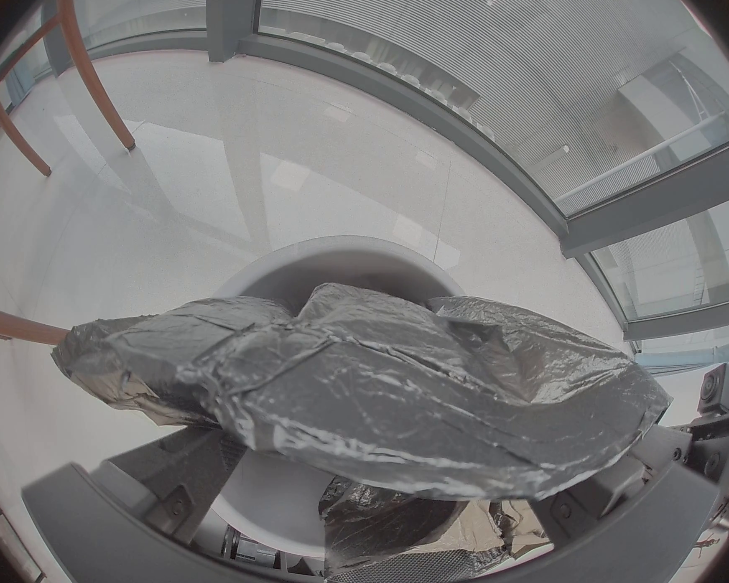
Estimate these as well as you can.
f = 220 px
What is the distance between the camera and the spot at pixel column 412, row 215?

46.7 cm

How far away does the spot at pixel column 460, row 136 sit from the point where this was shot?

56.8 cm

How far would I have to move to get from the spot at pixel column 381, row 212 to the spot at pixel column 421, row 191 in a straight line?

14.1 cm

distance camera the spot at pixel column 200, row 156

32.8 cm

